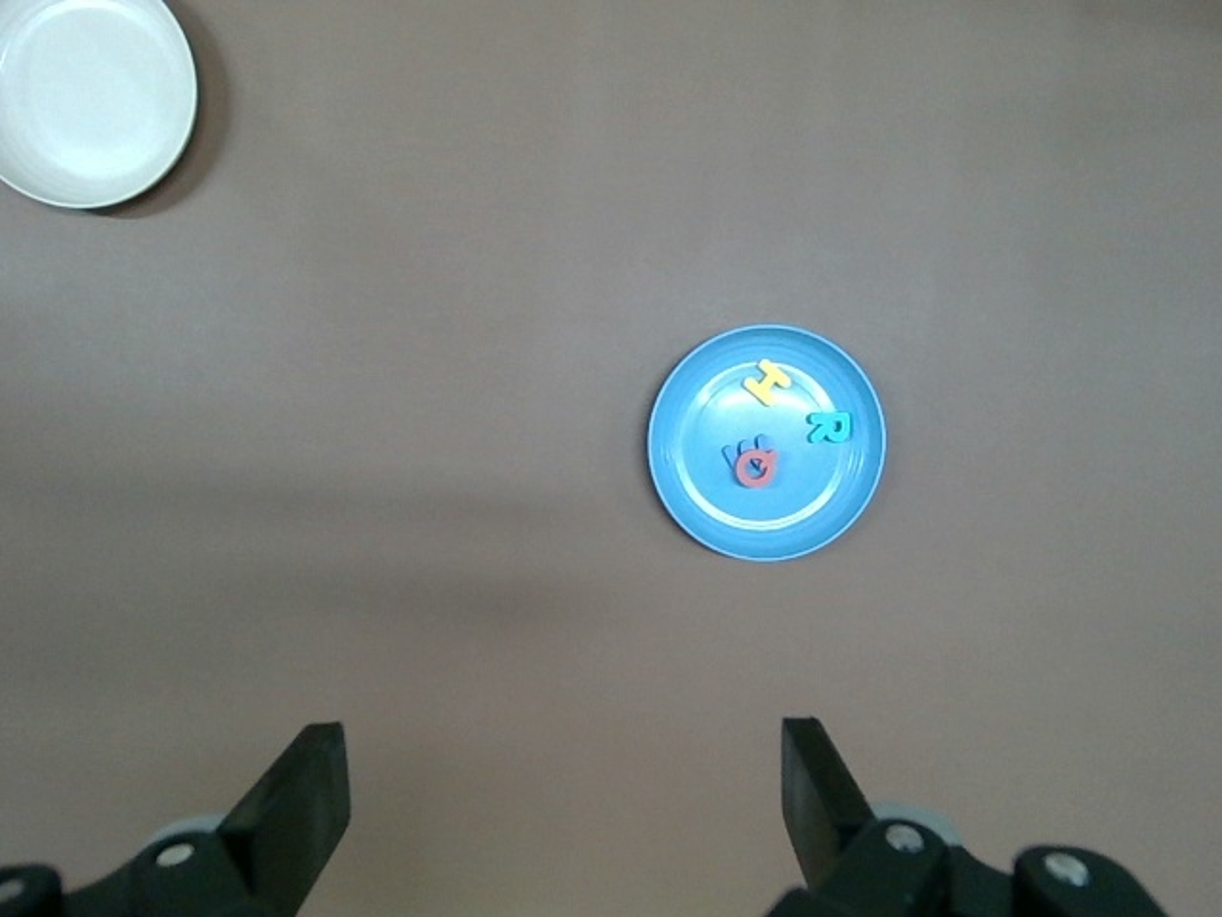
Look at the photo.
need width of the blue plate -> About 198 mm
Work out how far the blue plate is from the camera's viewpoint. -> About 633 mm
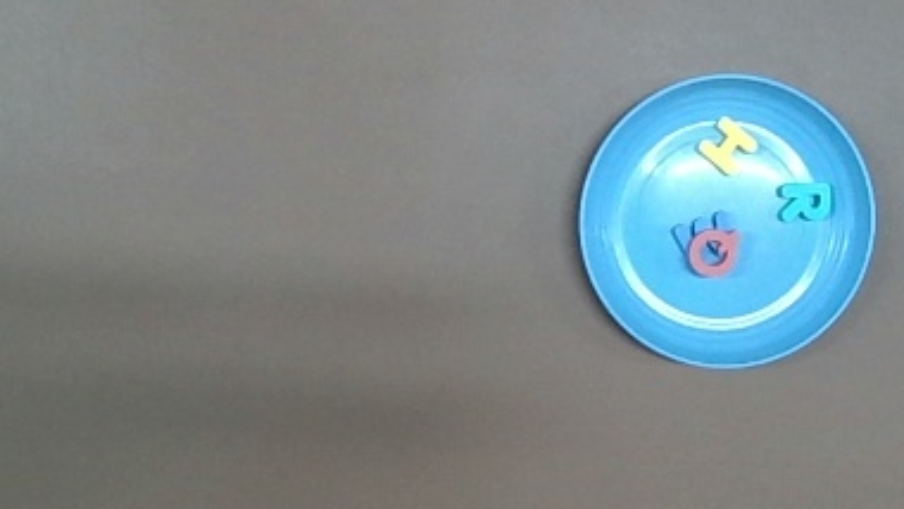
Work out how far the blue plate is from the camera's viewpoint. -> About 633 mm
